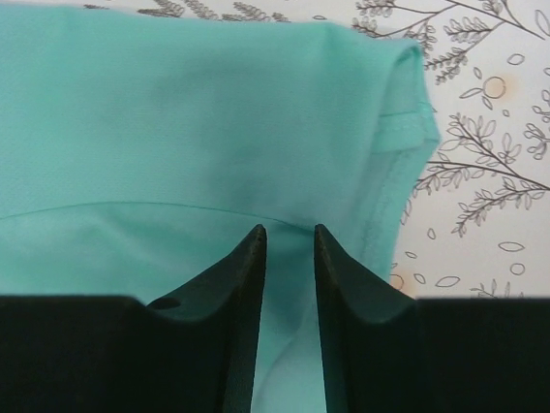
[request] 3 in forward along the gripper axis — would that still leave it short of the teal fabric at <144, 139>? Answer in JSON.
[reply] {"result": false}
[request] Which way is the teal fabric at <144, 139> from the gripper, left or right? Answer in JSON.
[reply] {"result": "left"}
